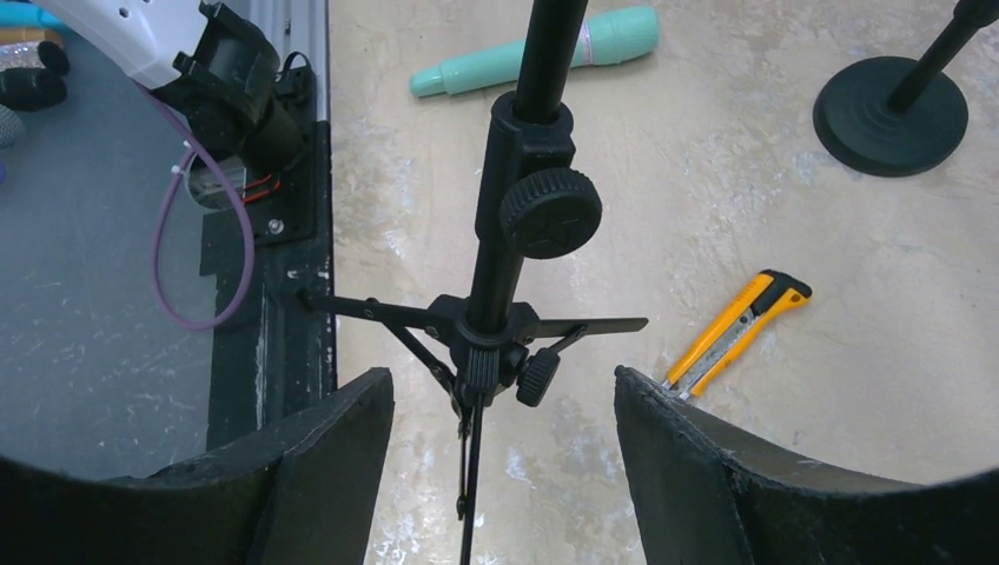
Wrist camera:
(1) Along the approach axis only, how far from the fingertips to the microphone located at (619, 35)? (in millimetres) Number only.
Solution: 391
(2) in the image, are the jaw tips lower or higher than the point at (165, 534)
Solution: higher
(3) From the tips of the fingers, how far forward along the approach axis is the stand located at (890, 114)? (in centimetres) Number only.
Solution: 30
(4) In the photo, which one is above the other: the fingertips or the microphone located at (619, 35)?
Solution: the microphone located at (619, 35)
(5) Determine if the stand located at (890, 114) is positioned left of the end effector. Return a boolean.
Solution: false
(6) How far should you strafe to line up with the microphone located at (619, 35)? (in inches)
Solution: 4 to the right
